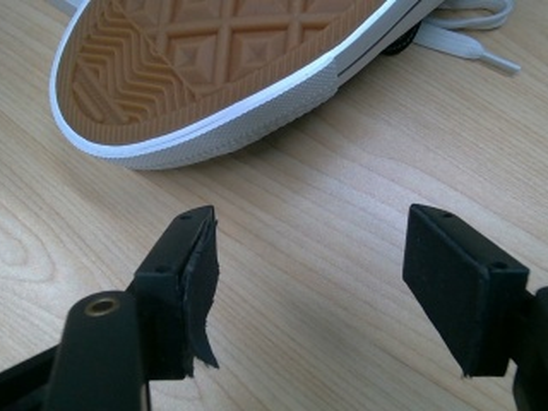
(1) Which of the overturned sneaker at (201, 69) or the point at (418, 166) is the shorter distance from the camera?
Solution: the overturned sneaker at (201, 69)
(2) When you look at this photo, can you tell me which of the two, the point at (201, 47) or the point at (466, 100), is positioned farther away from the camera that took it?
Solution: the point at (466, 100)
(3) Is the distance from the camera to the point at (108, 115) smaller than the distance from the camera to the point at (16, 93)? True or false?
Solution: true
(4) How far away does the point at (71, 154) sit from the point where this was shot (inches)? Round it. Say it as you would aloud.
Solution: seven inches
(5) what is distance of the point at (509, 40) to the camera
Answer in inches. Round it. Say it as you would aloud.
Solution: seven inches
